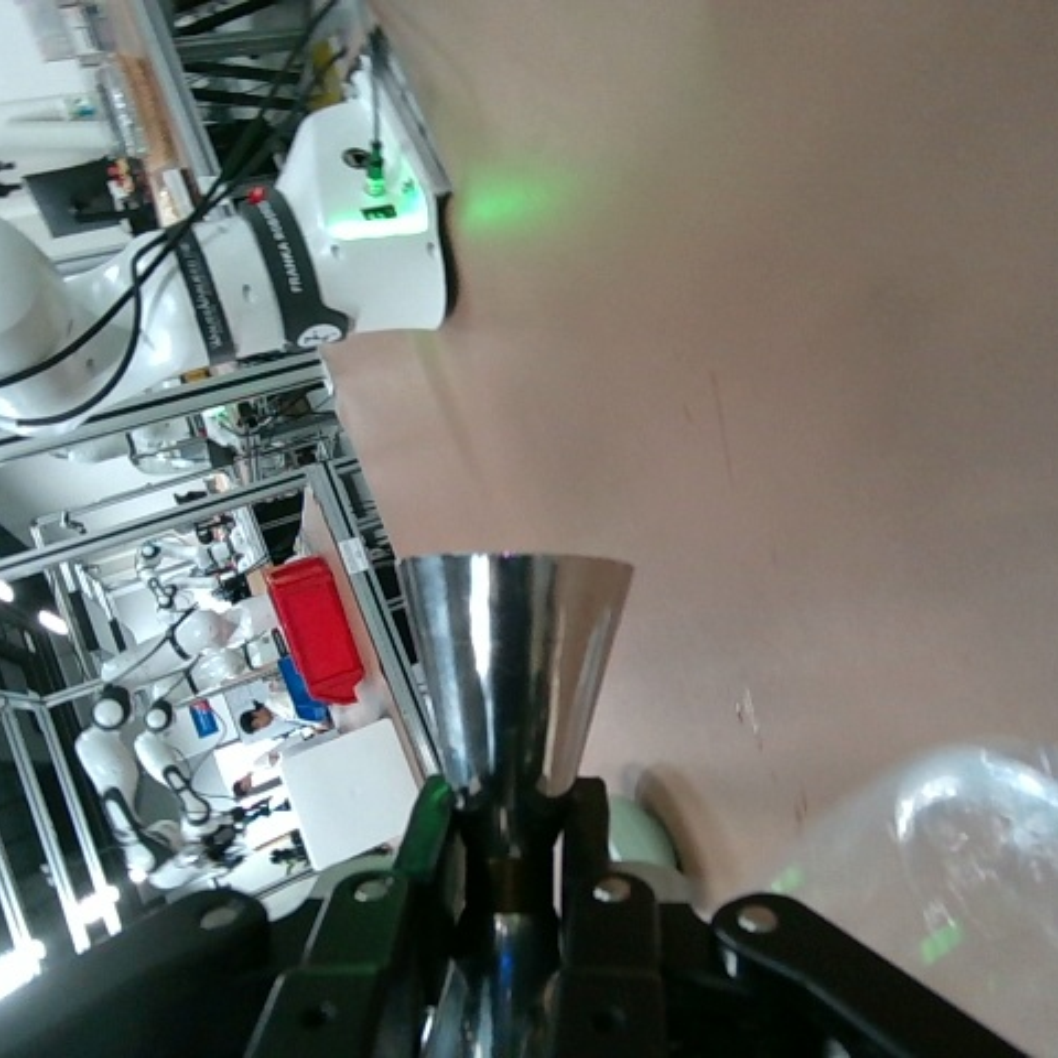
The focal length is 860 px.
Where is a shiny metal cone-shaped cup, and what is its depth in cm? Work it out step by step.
Position in the image: (512, 629)
Edge pixels: (516, 554), (516, 856)
Size in pixels = 856 − 554 = 302 px
True size ≈ 5.1 cm
Distance = focal length × true size ÷ size in pixels = 860 × 5.1 ÷ 302 = 14.5 cm
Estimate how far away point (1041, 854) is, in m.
0.178
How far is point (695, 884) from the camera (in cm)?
69.7
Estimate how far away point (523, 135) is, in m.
0.540
